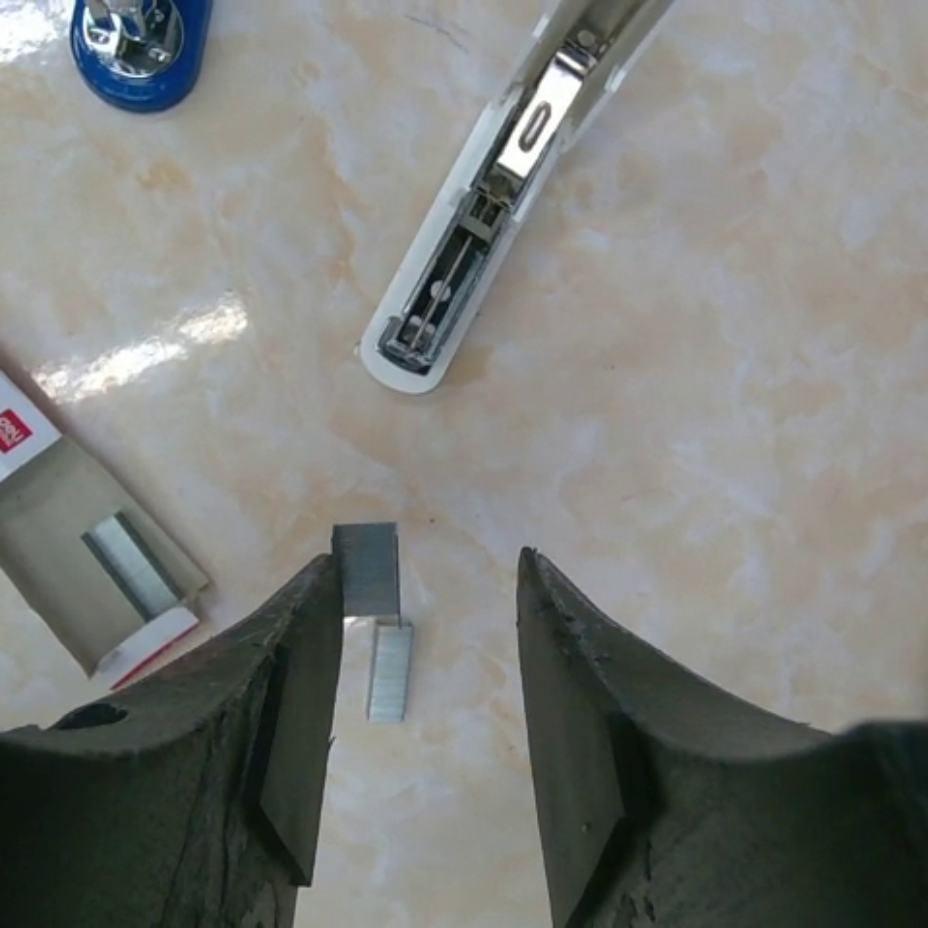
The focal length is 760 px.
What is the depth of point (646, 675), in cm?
8.9
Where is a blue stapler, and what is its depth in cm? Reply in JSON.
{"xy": [138, 49], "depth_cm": 22.5}
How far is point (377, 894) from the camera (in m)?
0.272
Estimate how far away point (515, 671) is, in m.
0.277
